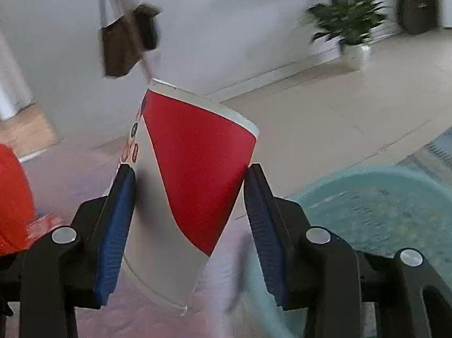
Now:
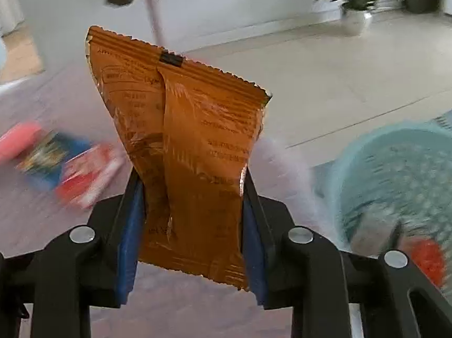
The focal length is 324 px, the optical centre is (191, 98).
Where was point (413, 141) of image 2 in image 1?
[365, 184]
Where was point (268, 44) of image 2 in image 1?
[270, 94]
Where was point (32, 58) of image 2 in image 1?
[47, 131]
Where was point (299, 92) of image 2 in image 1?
[302, 138]
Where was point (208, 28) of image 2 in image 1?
[210, 87]
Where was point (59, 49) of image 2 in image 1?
[69, 122]
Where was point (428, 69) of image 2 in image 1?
[433, 89]
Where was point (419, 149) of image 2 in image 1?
[374, 192]
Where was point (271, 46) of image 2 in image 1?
[273, 95]
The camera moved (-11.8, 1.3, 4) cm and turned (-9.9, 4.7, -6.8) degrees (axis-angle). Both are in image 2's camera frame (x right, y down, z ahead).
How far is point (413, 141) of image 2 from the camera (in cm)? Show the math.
Same point in image 1: (365, 184)
Lens distortion: too large to triangulate
Depth ≈ 36.7 cm
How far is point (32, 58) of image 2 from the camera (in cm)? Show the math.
Same point in image 1: (47, 131)
Lens distortion: too large to triangulate
Depth ≈ 226.4 cm
